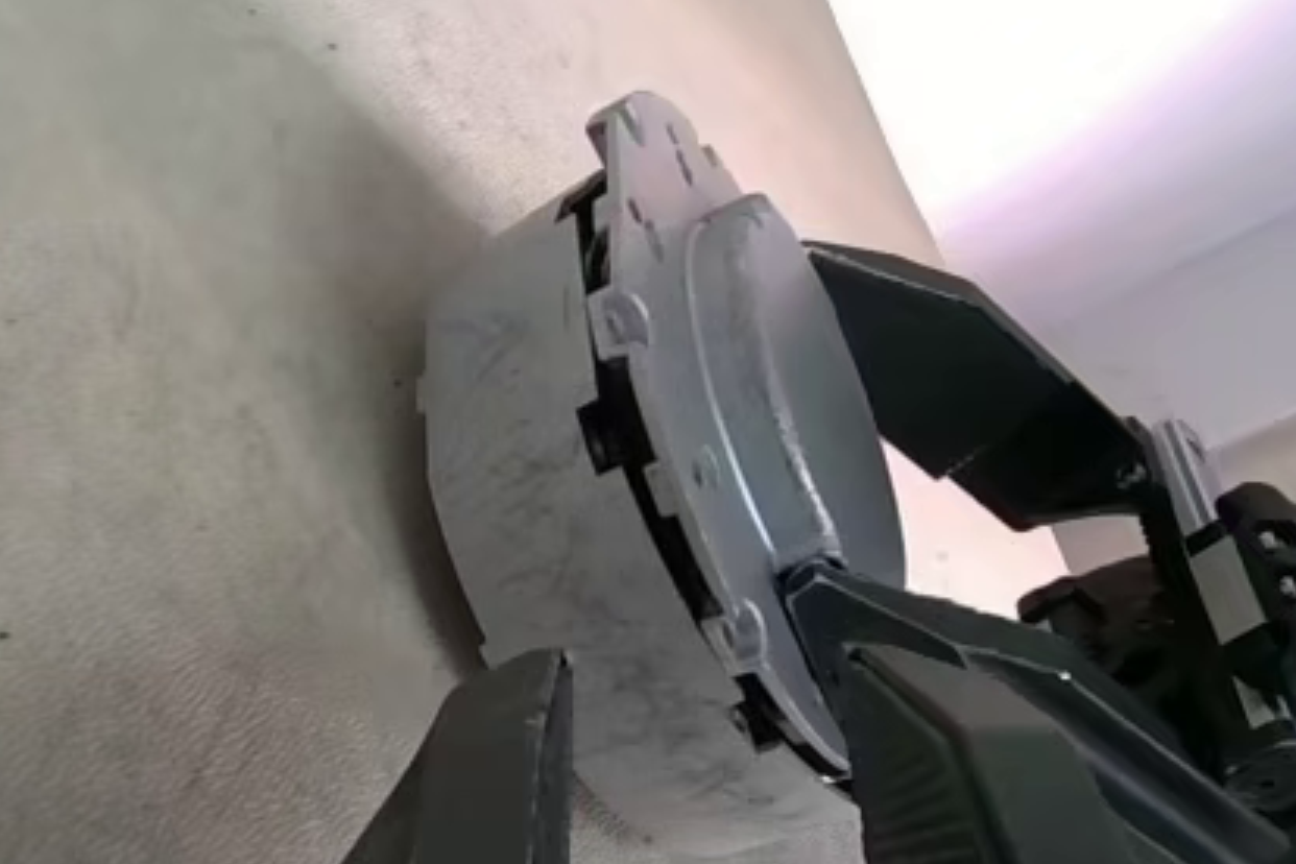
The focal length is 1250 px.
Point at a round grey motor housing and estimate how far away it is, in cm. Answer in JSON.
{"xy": [652, 442], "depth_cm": 13.0}
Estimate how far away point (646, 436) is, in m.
0.132
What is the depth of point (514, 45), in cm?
23.8
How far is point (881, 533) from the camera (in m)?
0.162
